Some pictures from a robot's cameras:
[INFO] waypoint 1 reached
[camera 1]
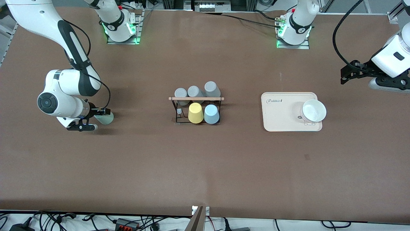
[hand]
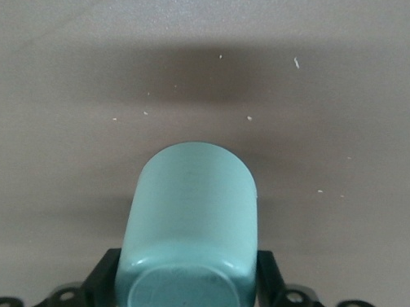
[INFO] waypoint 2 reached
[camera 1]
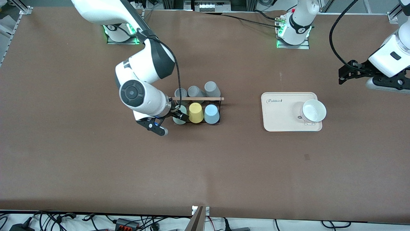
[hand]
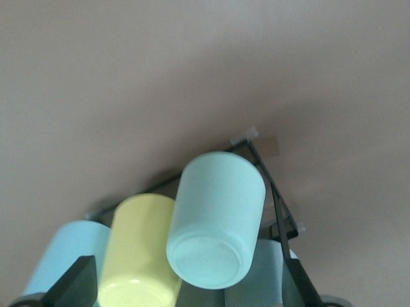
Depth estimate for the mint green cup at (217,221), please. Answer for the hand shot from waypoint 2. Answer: ~8.1 inches
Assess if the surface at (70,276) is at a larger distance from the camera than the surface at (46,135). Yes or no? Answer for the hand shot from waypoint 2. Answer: no
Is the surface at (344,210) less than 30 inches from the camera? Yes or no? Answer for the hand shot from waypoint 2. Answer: yes
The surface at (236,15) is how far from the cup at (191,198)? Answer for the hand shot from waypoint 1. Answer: ~3.7 inches
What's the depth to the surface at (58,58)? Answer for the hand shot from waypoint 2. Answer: ~13.0 inches
